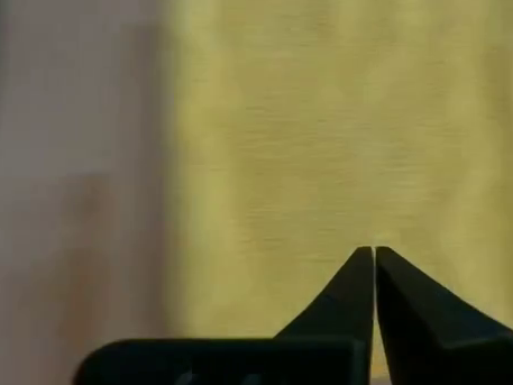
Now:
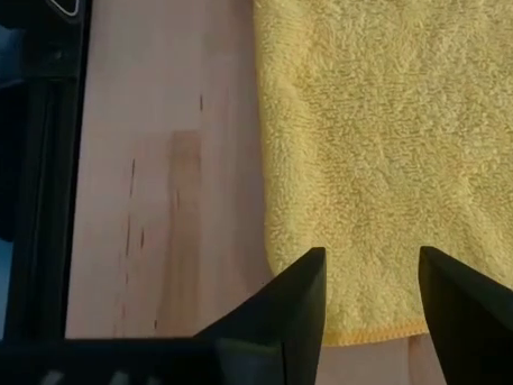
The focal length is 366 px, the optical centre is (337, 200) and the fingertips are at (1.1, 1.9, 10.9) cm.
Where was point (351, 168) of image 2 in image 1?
[272, 204]
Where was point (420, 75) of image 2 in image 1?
[346, 115]
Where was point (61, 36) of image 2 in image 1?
out of view
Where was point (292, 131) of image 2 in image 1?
[208, 171]
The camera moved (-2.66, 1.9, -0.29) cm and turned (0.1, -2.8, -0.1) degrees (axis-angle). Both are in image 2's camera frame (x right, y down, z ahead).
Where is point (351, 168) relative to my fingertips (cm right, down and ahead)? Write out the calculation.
Same point in image 1: (272, 204)
Lens distortion: small
With the camera's turn undone = (272, 204) rotated by (-0.1, 2.8, 0.1) degrees = (290, 205)
Parallax in x = 290 - 351 = -61 px
Pixels from centre = 290 - 337 = -47 px
Depth = (focal length * move right - pixels from centre * move ahead) / parallax = (366 * (-2.66) - (-47) * (-0.29)) / (-61) = (-973.56 - 13.63) / (-61) = -987.19 / (-61) = 16.2 cm
Right of the camera = (x - centre x) * depth / focal length = (351 - 337) * 16.2 / 366 = 0.6 cm
Down from the camera = (y - centre y) * depth / focal length = (168 - 200) * 16.2 / 366 = -1.4 cm
From the fingertips = (right, down, depth) - fingertips = (0.6, -1.4, 16.2) - (1.1, 1.9, 10.9) = (-0.5, -3.3, 5.3) cm
Would the fingertips close on that exact spot? no
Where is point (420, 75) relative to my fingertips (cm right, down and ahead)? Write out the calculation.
Same point in image 1: (346, 115)
Lens distortion: small
With the camera's turn undone = (346, 115) rotated by (-0.1, 2.8, 0.1) degrees = (364, 116)
Parallax in x = 364 - 420 = -56 px
Pixels from centre = 364 - 337 = 27 px
Depth = (focal length * move right - pixels from centre * move ahead) / parallax = (366 * (-2.66) - 27 * (-0.29)) / (-56) = (-973.56 - (-7.83)) / (-56) = -965.73 / (-56) = 17.2 cm
Right of the camera = (x - centre x) * depth / focal length = (420 - 337) * 17.2 / 366 = 3.9 cm
Down from the camera = (y - centre y) * depth / focal length = (75 - 200) * 17.2 / 366 = -5.9 cm
From the fingertips = (right, down, depth) - fingertips = (3.9, -5.9, 17.2) - (1.1, 1.9, 10.9) = (2.8, -7.8, 6.3) cm
Would the fingertips close on that exact spot? no
